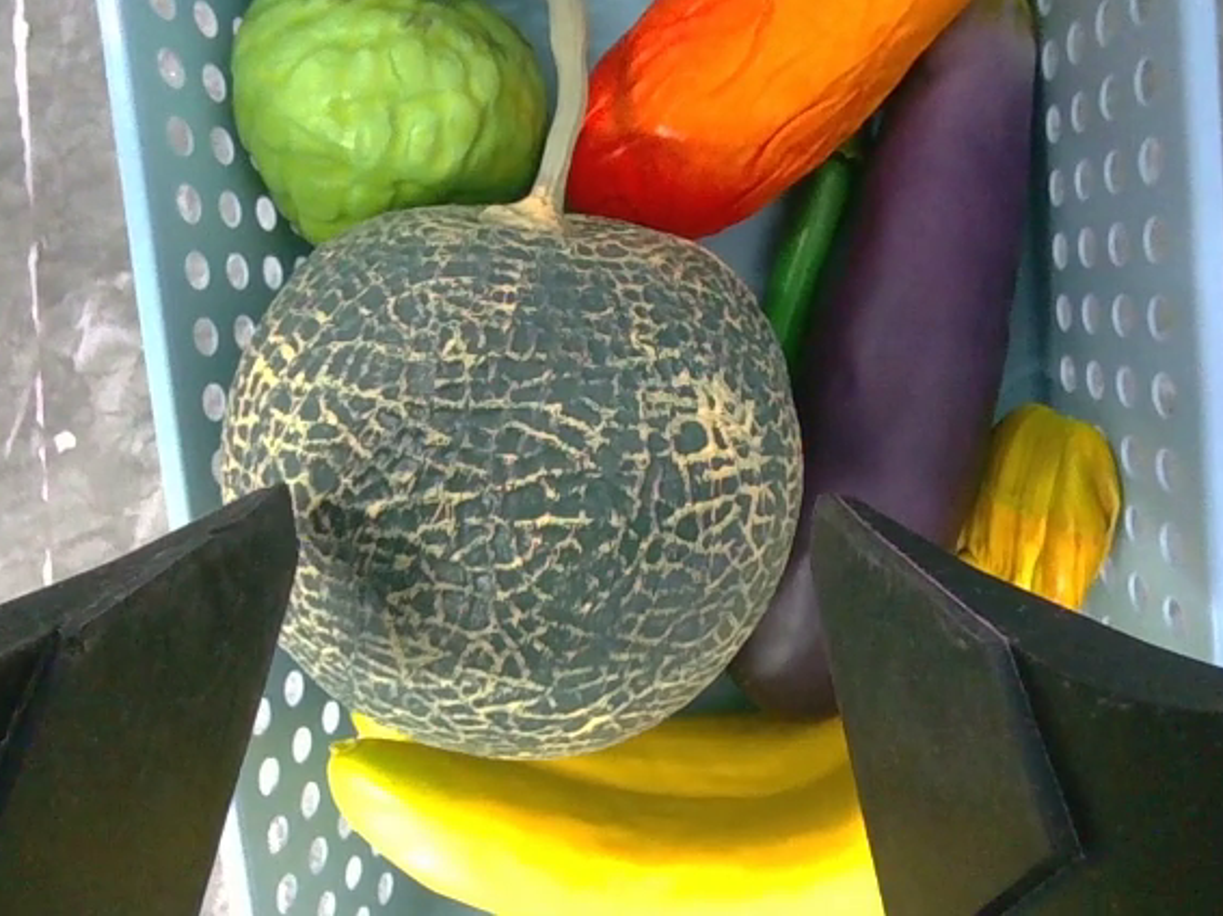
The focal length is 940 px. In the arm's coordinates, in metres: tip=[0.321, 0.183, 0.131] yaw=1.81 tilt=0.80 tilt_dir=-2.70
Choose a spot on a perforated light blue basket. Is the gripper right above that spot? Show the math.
Perforated light blue basket: at (1122, 344)
Spot straight below the gripper: (553, 510)
Offset right in the picture ≈ 0.102 m
Offset up in the picture ≈ 0.025 m
Picture right, in the arm's axes = (cos(yaw), sin(yaw)) = (cos(1.81), sin(1.81)) = (-0.237, 0.972)
Picture up, in the arm's axes = (-sin(yaw), cos(yaw)) = (-0.972, -0.237)
Move = offset right × picture right + offset up × picture up = 0.102 × (-0.237, 0.972) + 0.025 × (-0.972, -0.237) = (-0.048, 0.093) m
Goal = tip + move = (0.321, 0.183) + (-0.048, 0.093) = (0.273, 0.276) m
Distance to move = √((-0.048)² + 0.093²) = 0.105 m
Lined up (within 0.02 m)? 0.105 ≥ 0.02, so no
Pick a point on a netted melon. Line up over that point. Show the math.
Netted melon: at (513, 407)
Spot straight below the gripper: (553, 510)
Offset right in the picture ≈ -0.006 m
Offset up in the picture ≈ 0.017 m
Picture right, in the arm's axes = (cos(yaw), sin(yaw)) = (cos(1.81), sin(1.81)) = (-0.237, 0.972)
Picture up, in the arm's axes = (-sin(yaw), cos(yaw)) = (-0.972, -0.237)
Move = offset right × picture right + offset up × picture up = -0.006 × (-0.237, 0.972) + 0.017 × (-0.972, -0.237) = (-0.015, -0.010) m
Goal = tip + move = (0.321, 0.183) + (-0.015, -0.010) = (0.306, 0.173) m
Distance to move = √((-0.015)² + (-0.010)²) = 0.018 m
Lined up before moving (within 0.02 m)? 0.018 < 0.02, so yes
